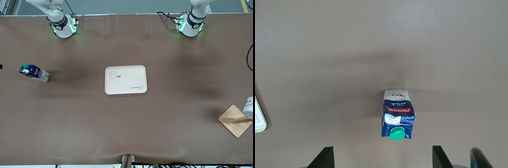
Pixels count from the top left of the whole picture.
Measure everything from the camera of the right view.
I need to center on the milk located at <397, 118>. Shift left or right?
Right.
By how much should the gripper move forward to bring its tips level with the milk located at <397, 118>?
19.7 cm.
